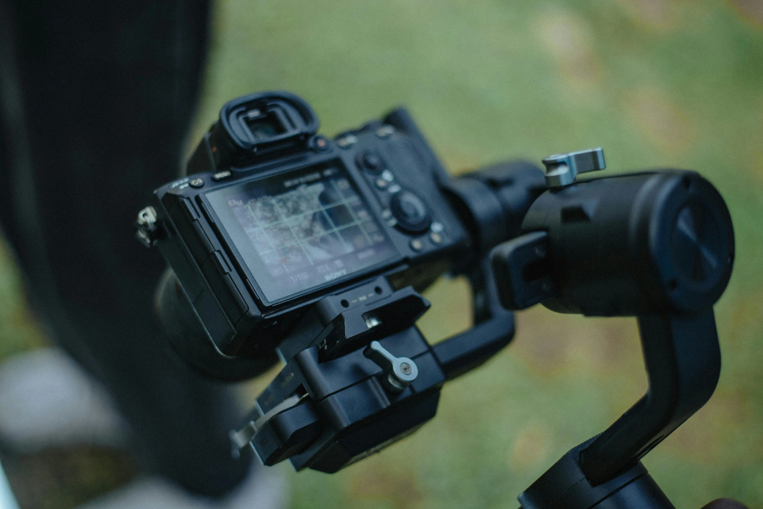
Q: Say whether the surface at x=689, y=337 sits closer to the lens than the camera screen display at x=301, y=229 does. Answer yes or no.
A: yes
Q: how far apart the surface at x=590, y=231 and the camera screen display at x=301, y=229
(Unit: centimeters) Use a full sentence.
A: The 3D distance between the surface at x=590, y=231 and the camera screen display at x=301, y=229 comes to 13.9 centimeters.
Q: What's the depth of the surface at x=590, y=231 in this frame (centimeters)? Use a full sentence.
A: The surface at x=590, y=231 has a depth from the camera of 34.7 centimeters.
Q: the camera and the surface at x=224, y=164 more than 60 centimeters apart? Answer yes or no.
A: no
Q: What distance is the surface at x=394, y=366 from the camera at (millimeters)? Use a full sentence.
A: In camera coordinates, the surface at x=394, y=366 has a depth of 392 millimeters.
